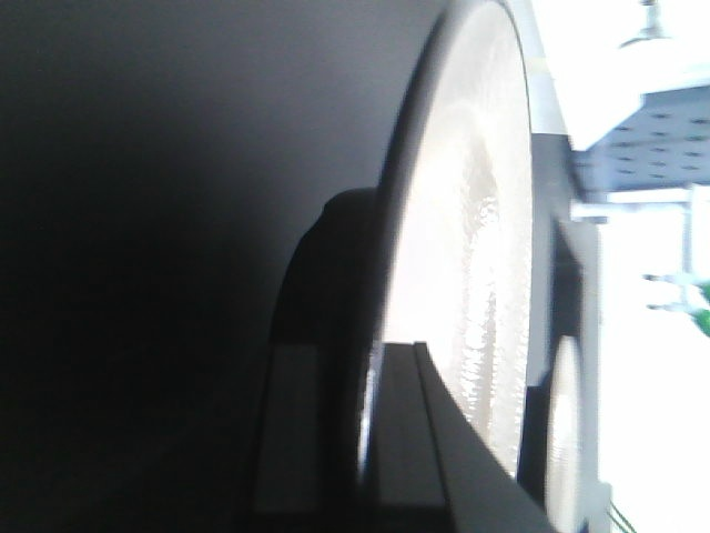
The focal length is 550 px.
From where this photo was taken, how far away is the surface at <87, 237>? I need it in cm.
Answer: Around 15.7cm.
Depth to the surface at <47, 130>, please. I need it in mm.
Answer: The camera is 149mm from the surface at <47, 130>.
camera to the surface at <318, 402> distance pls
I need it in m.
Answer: Approximately 0.082m.
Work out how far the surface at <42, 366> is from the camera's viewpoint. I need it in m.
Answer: 0.145m, roughly.
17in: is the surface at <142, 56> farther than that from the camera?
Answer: No
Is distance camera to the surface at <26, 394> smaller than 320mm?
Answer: Yes
